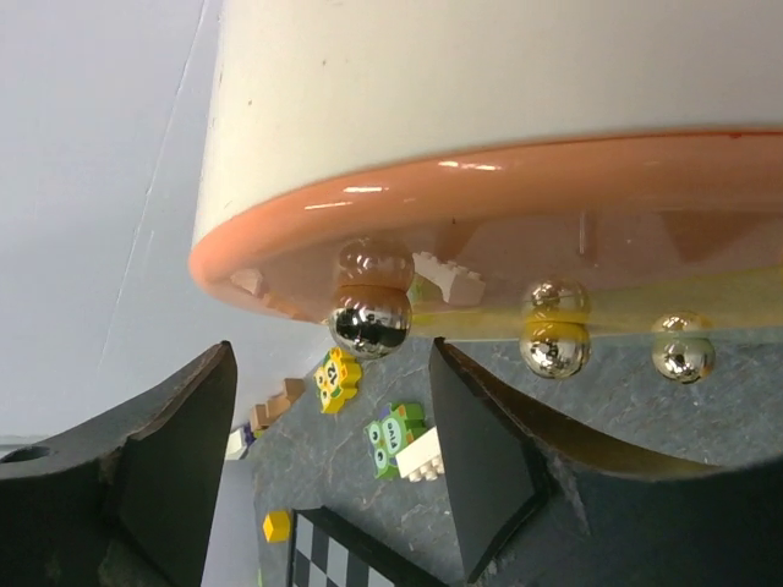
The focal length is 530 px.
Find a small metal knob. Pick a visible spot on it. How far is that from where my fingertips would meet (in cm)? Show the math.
Where the fingertips would meet: at (331, 355), depth ≈ 15.0 cm
Small metal knob: at (371, 317), depth ≈ 13.7 cm
Forward = object depth − fingertip depth = 13.7 − 15.0 = -1.3 cm
Right of the fingertips ≈ 1.0 cm
Down from the fingertips ≈ -1.1 cm
Straight-line distance = √(forward² + right² + down²) = √((-1.3)² + 1.0² + (-1.1)²) = 2.0 cm
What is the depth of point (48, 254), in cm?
41.8
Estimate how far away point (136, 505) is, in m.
0.075
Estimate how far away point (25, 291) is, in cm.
45.2
